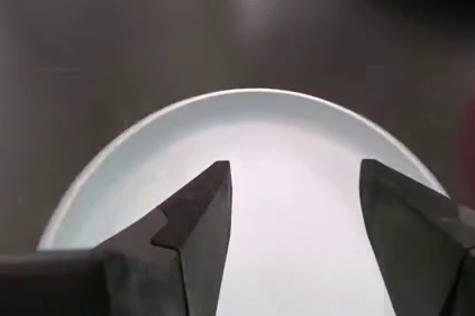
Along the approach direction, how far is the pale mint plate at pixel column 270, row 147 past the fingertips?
8.7 cm
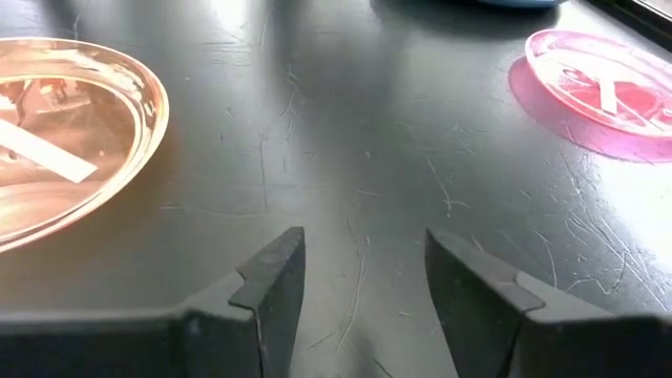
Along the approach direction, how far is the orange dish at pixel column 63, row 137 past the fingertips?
9.0 cm
